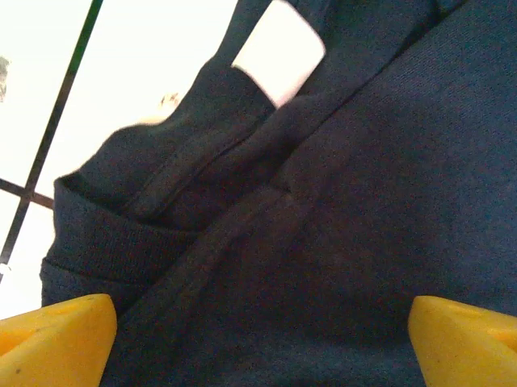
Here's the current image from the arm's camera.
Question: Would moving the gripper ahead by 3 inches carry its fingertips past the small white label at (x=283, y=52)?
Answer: yes

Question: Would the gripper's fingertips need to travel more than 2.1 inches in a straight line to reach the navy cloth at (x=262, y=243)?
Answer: no

